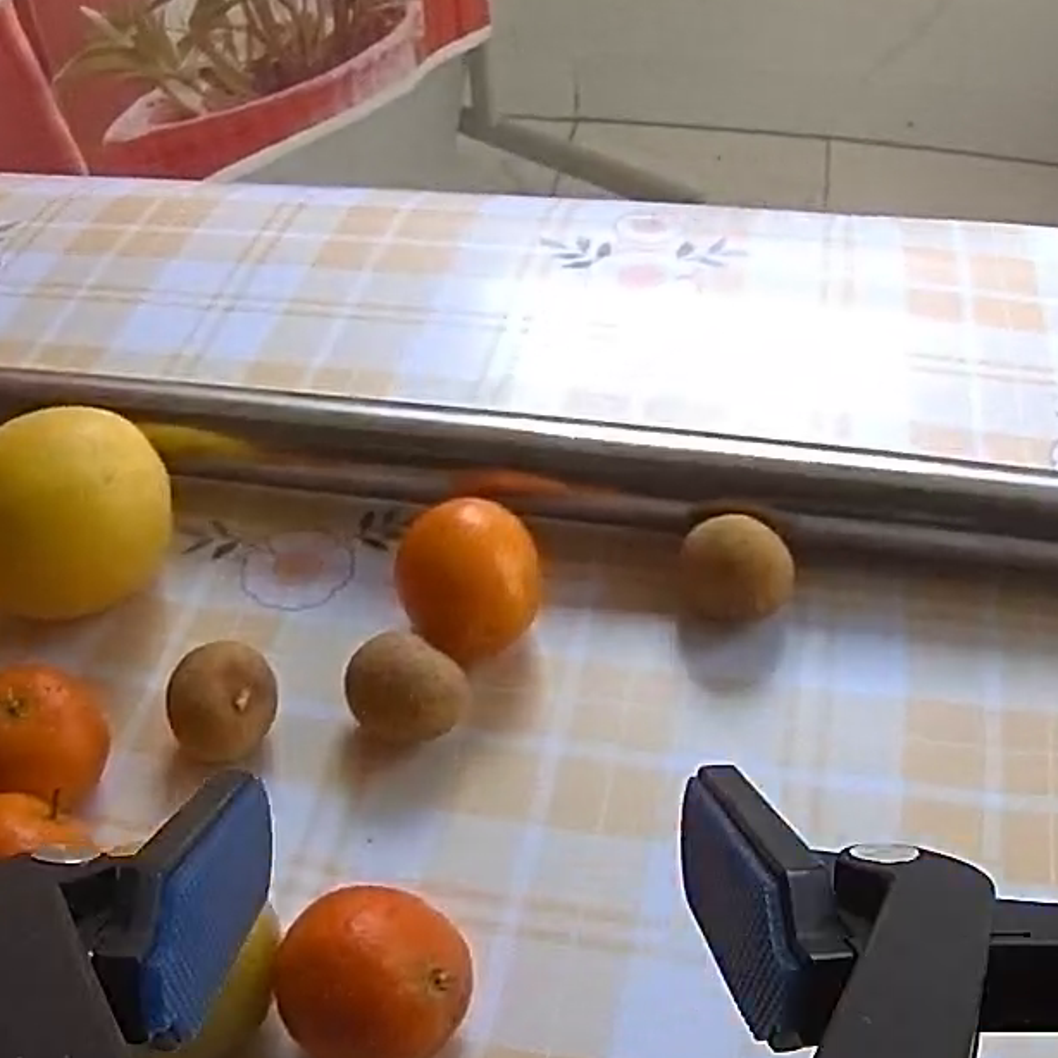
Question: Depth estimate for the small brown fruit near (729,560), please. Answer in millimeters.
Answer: Roughly 315mm from the viewpoint.

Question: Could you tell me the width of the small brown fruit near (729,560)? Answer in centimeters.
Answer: roughly 2.9cm

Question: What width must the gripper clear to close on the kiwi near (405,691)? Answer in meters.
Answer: 0.029m

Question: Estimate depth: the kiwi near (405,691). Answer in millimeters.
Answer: About 296mm.

